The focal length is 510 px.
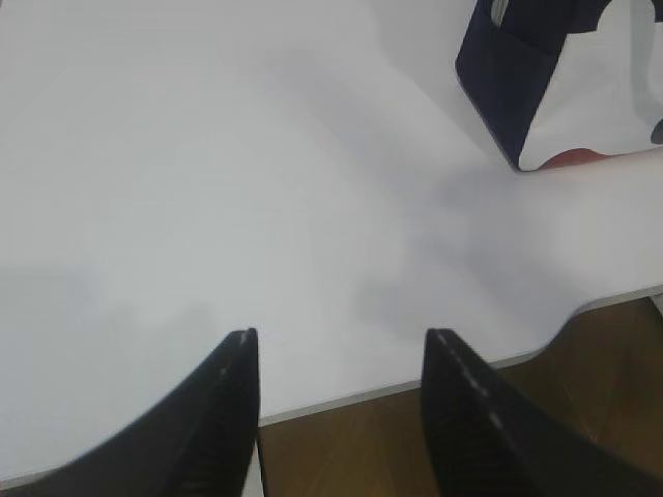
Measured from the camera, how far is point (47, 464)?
0.734 feet

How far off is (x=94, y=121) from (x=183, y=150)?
6.9cm

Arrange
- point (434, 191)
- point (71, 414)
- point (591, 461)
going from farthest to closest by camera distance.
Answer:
1. point (434, 191)
2. point (71, 414)
3. point (591, 461)

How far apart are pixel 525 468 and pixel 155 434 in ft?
0.171

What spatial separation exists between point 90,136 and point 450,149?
0.242m

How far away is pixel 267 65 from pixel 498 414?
35.9 cm

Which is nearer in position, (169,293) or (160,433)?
(160,433)

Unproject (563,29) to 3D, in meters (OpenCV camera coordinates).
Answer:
(0.121, -0.109, 0.273)

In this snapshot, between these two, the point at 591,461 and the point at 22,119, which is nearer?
the point at 591,461

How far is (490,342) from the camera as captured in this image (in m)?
0.262

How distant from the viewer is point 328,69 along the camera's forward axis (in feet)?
1.292

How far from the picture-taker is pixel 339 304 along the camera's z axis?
0.273m

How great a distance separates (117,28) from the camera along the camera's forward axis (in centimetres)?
41.6

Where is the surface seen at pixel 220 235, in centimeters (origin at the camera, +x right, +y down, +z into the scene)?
(-6.8, 0.0, 29.8)

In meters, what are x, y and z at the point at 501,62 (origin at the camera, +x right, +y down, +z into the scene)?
(0.106, -0.109, 0.325)

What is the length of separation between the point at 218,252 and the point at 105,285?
6.1 cm

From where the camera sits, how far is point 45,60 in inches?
15.28

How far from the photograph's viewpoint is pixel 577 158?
0.339 metres

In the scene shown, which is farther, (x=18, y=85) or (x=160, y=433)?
(x=18, y=85)

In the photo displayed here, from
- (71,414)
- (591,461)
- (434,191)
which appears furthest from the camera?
(434,191)

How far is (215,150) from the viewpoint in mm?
338

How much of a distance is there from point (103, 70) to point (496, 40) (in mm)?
282

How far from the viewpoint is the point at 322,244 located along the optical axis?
11.65 inches
